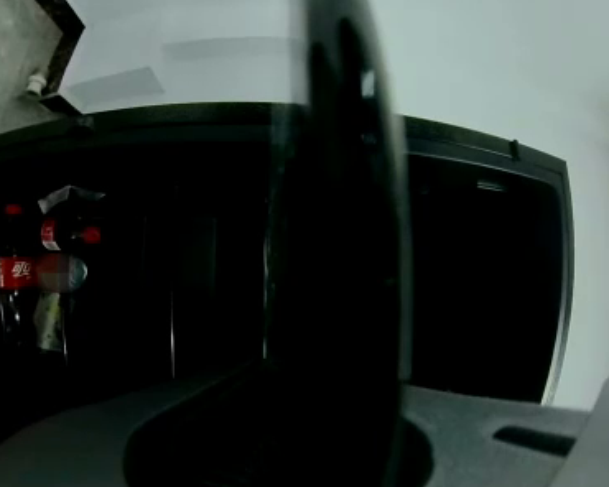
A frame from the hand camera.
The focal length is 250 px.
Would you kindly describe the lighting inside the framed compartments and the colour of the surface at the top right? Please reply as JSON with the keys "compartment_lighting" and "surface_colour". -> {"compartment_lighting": "very dark", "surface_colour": "pale grey or white"}
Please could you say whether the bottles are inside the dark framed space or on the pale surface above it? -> Inside the dark framed space
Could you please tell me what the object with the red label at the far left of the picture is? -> A bottle with a red label
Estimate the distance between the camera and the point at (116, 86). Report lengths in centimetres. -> 50.1 cm
